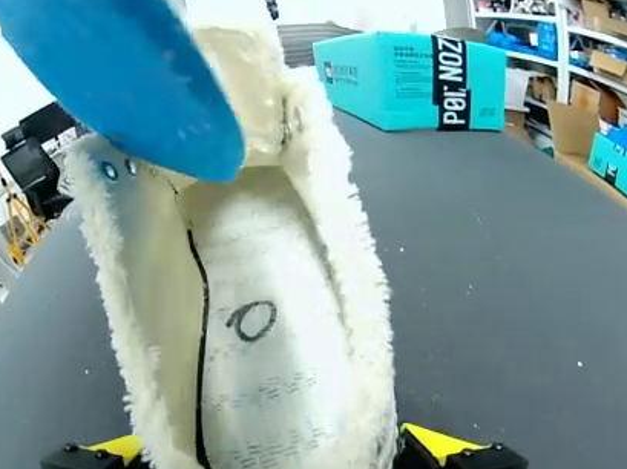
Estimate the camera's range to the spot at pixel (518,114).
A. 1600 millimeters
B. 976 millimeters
A
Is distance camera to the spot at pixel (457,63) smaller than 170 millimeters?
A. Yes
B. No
B
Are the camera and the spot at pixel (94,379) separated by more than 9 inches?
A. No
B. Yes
A
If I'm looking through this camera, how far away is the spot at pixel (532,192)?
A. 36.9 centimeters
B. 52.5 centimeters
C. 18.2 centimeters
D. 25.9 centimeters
D
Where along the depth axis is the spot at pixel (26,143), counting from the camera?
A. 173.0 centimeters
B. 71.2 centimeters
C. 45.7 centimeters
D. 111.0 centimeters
A
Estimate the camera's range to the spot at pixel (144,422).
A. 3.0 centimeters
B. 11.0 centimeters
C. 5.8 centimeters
C
